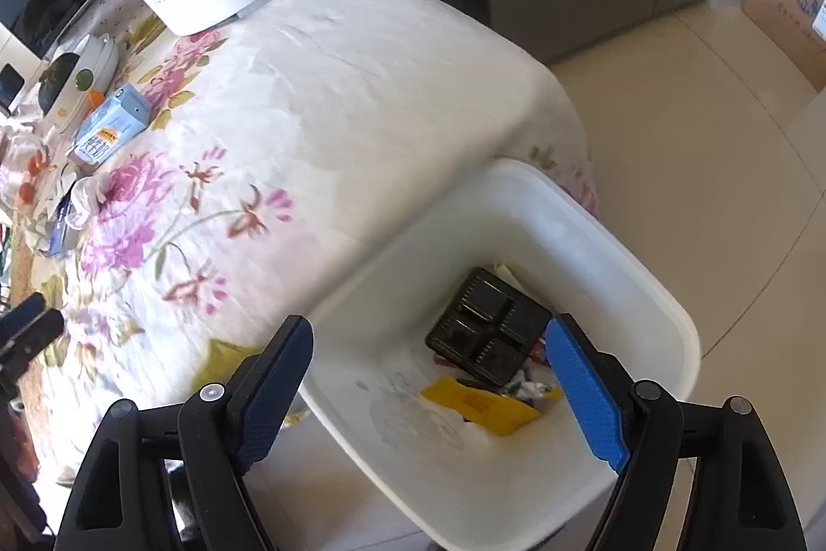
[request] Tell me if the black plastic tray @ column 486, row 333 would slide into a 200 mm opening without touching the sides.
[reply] yes
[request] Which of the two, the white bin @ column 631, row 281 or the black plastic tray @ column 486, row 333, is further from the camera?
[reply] the black plastic tray
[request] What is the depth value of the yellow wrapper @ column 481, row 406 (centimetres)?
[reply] 38.1 cm
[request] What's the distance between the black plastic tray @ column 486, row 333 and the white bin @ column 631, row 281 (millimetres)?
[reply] 205 mm
